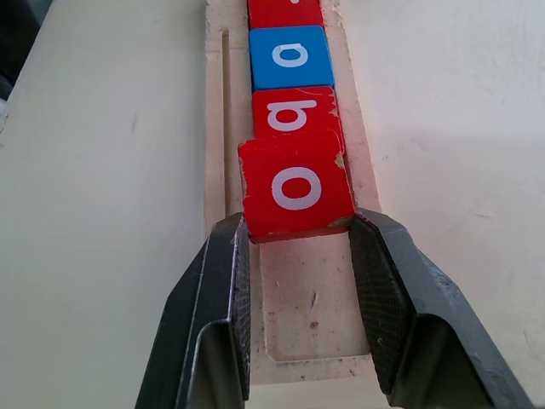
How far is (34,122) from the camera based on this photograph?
0.137 meters

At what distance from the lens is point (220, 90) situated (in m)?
0.134

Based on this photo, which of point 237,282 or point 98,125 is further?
point 98,125

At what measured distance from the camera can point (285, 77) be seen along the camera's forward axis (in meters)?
0.127

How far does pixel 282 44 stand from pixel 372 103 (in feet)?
0.145

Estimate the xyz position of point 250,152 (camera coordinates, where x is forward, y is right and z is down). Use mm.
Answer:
(100, -5, -16)

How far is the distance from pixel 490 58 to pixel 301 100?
98 mm

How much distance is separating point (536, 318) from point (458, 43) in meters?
0.121

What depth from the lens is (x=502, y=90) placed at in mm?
144

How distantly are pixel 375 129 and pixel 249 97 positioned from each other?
0.052 m

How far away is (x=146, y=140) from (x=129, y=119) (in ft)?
0.042

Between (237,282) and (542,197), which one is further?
(542,197)

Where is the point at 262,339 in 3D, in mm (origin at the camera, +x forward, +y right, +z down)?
(102, -2, 41)

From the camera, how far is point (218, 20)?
5.87 inches

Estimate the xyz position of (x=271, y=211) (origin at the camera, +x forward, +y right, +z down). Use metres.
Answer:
(0.093, 0.001, 0.002)

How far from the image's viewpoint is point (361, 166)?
12.1 cm

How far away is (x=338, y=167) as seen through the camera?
0.319ft

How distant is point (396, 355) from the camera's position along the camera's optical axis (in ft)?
0.209

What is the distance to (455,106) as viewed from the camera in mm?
140

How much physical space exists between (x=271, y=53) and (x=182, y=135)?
4.8cm

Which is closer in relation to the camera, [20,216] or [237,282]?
[237,282]
